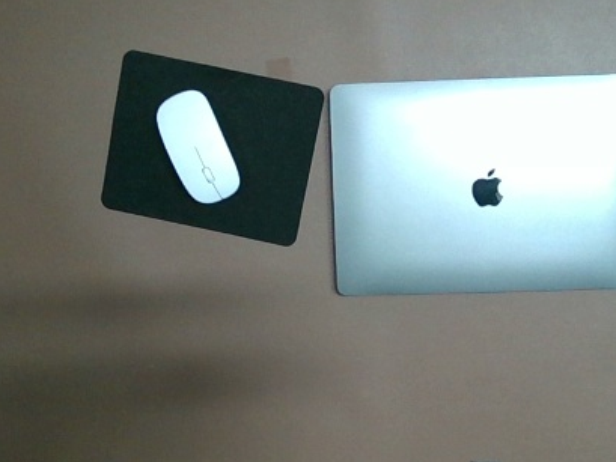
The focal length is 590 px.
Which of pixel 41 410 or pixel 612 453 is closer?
pixel 612 453

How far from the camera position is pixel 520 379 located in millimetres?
592

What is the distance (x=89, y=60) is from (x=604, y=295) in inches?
22.59

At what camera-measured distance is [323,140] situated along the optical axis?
23.20 inches

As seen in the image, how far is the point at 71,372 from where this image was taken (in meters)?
0.638

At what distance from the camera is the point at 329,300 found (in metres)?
0.604

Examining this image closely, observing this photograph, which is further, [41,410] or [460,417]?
[41,410]

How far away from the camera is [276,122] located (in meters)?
0.591

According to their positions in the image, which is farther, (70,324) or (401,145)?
(70,324)

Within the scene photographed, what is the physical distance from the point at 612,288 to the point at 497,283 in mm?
116

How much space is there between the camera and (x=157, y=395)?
0.631 meters

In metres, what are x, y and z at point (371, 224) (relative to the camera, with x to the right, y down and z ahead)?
(0.064, -0.006, 0.588)

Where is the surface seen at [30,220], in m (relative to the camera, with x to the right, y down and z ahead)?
(-0.290, -0.010, 0.627)

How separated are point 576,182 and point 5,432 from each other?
26.19 inches

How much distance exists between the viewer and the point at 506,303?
0.586m

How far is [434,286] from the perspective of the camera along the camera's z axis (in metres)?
0.587

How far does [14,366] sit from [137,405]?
0.467ft

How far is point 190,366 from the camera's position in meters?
0.625

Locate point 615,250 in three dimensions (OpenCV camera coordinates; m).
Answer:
(0.308, 0.020, 0.567)

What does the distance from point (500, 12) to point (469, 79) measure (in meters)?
0.069

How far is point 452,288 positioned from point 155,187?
0.320 meters
